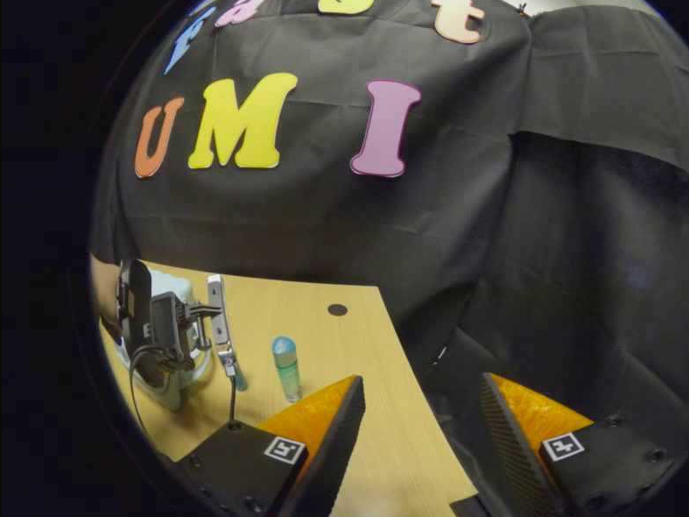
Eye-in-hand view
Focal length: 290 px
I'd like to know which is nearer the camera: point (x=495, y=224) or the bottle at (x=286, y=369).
The bottle at (x=286, y=369).
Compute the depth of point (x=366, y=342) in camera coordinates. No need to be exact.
Approximately 62 centimeters.
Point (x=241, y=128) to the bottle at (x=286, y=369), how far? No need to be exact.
Somewhere around 74 centimeters.
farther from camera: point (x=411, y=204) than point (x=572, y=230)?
Yes.
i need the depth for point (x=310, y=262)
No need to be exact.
89 centimeters or so.
